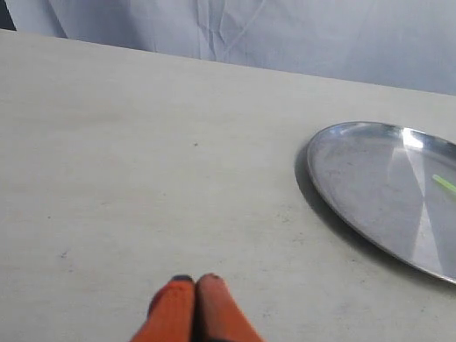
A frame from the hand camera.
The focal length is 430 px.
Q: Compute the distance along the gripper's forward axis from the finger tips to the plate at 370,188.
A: Counting only the direction the gripper points, the plate at 370,188 is ahead of the jaw tips by 27.2 centimeters.
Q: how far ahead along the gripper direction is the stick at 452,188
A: The forward distance from the fingertips along the approach axis to the stick at 452,188 is 29.6 centimeters.
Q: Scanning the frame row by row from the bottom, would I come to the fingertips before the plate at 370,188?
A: Yes.
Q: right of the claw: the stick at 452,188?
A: Yes.
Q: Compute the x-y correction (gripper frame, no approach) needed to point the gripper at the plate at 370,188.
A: The sideways and vertical offset from the gripper's axis to the plate at 370,188 is 16.0 centimeters to the right and 6.6 centimeters down.
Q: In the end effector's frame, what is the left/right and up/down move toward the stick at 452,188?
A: Aligning the claw with the stick at 452,188 in the gripper frame takes 25.0 centimeters to the right and 7.5 centimeters down.
